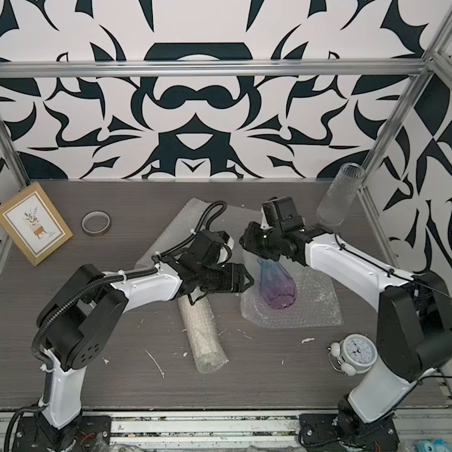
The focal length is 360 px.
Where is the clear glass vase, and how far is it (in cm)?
(334, 205), 109.0 cm
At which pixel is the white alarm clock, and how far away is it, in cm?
(356, 353), 82.6 cm
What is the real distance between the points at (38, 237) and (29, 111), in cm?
37.6
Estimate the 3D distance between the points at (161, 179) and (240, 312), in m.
0.576
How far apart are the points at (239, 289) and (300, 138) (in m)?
0.596
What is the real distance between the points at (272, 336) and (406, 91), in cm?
77.7
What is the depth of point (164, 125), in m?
1.100
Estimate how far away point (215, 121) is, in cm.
109.6
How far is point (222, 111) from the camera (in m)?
1.075
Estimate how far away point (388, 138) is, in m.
1.101
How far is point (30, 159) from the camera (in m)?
1.190
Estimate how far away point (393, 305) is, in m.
0.470
